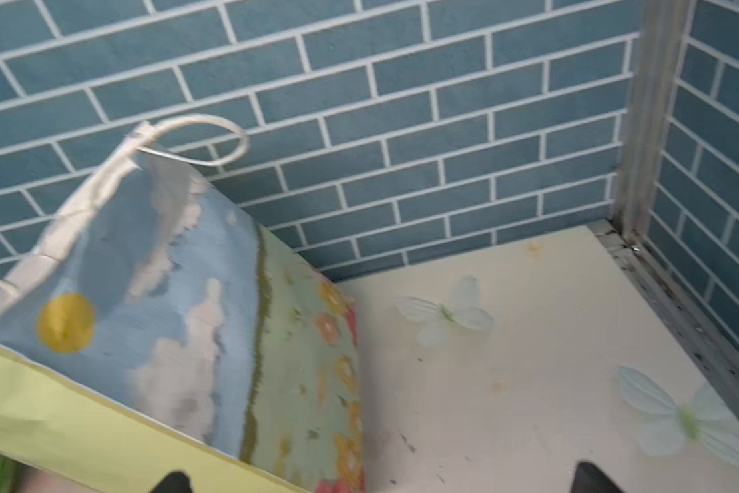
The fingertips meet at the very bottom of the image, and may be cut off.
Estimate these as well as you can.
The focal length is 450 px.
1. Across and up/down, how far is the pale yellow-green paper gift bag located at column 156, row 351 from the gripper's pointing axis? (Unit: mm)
It's 124 mm left and 86 mm down.
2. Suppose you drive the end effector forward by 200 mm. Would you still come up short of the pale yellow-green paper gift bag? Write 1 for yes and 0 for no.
0
